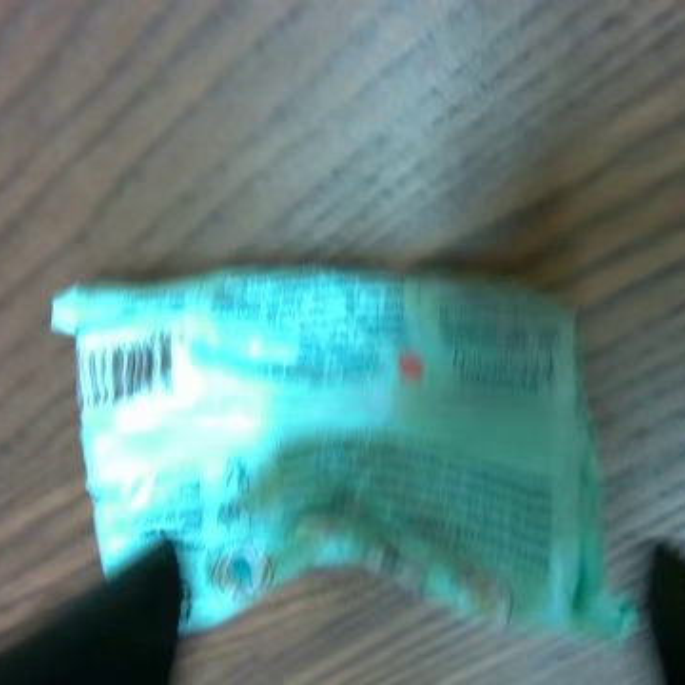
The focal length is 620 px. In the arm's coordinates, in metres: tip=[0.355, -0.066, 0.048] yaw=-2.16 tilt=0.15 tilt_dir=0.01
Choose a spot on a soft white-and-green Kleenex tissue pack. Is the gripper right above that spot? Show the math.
Soft white-and-green Kleenex tissue pack: pixel (335, 411)
Spot straight below the gripper: (446, 450)
Gap right in the picture ≈ -0.025 m
Gap up in the picture ≈ 0.005 m
Picture right, in the arm's axes = (cos(yaw), sin(yaw)) = (cos(-2.16), sin(-2.16)) = (-0.556, -0.831)
Picture up, in the arm's axes = (-sin(yaw), cos(yaw)) = (0.831, -0.556)
Move = gap right × picture right + gap up × picture up = -0.025 × (-0.556, -0.831) + 0.005 × (0.831, -0.556) = (0.018, 0.018) m
Goal = tip + move = (0.355, -0.066) + (0.018, 0.018) = (0.373, -0.048) m
Length of the move = √(0.018² + 0.018²) = 0.025 m
Lined up (within 0.02 m)? 0.025 ≥ 0.02, so no
